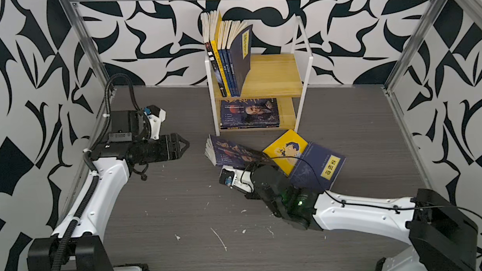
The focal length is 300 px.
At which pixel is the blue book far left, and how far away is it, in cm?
(229, 37), 82.0 cm
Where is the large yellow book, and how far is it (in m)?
(215, 41), 0.789 m
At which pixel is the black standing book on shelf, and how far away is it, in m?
(207, 32), 0.792 m
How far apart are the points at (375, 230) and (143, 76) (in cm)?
103.5
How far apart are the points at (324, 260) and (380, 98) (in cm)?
73.8
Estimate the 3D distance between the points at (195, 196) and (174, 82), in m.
0.537
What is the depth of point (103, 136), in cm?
65.2
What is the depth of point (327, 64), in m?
1.212
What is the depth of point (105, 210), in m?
0.499
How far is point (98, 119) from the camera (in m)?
1.204
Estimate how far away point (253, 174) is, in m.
0.646
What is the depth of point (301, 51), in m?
1.168
